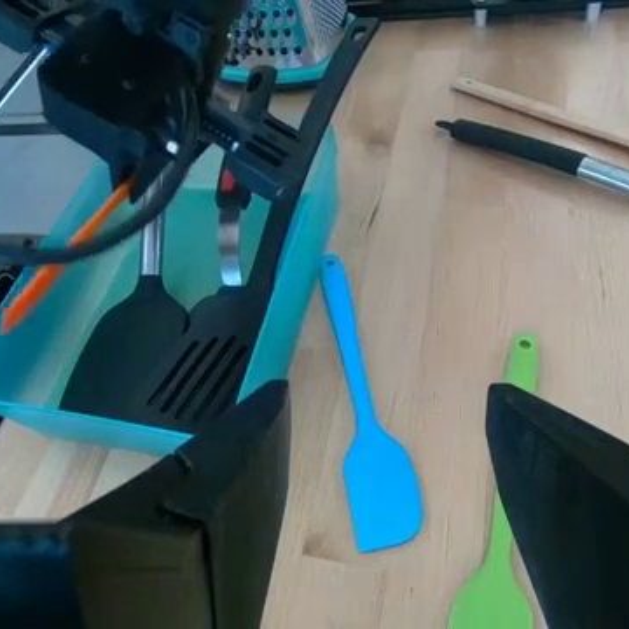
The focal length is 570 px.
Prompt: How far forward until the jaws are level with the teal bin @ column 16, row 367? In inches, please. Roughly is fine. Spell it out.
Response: ten inches

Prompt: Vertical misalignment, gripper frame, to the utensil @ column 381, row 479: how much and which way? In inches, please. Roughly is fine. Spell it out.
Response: six inches down

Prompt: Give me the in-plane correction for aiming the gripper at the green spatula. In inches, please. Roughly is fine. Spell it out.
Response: two inches to the right, seven inches down

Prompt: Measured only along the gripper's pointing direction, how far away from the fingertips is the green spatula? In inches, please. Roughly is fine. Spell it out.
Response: four inches

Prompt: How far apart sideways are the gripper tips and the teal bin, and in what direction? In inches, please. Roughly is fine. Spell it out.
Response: nine inches to the left

